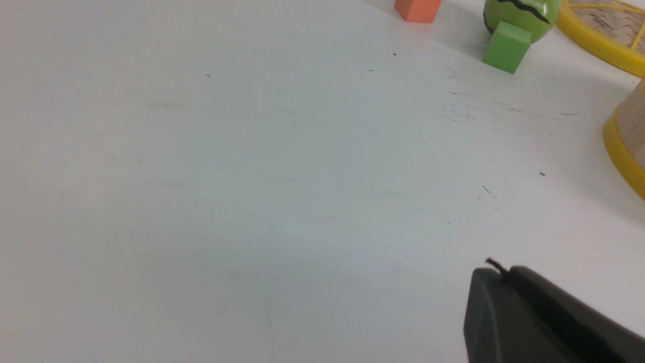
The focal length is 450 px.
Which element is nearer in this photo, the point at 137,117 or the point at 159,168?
the point at 159,168

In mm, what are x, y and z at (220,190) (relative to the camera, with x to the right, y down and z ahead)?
(-63, 2, 274)

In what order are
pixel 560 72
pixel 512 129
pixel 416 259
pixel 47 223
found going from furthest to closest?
pixel 560 72, pixel 512 129, pixel 416 259, pixel 47 223

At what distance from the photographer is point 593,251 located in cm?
31.0

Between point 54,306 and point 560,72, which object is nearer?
point 54,306

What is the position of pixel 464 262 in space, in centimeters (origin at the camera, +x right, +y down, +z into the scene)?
(8.5, 4.6, 27.7)

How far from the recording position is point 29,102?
29.1 centimetres

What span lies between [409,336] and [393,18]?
0.380 metres

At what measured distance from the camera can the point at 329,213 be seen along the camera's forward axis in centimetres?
28.1

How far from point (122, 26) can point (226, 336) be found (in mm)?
285

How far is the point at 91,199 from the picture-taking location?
25.0 centimetres

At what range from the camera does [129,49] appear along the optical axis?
0.355 m

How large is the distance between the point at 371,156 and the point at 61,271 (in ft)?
0.671

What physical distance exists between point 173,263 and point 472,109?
0.958 feet

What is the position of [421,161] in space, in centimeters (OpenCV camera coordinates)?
(7.2, -1.9, 33.8)

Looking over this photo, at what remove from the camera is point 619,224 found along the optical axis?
338 millimetres

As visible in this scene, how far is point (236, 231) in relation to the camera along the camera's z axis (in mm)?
255

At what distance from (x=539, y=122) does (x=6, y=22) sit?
449 millimetres

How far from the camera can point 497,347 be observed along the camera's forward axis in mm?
90

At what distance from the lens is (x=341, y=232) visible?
10.71 inches

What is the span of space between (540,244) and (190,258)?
223 millimetres

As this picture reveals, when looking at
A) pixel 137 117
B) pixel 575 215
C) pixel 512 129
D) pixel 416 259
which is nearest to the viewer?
pixel 416 259

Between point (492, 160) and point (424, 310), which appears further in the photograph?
point (492, 160)
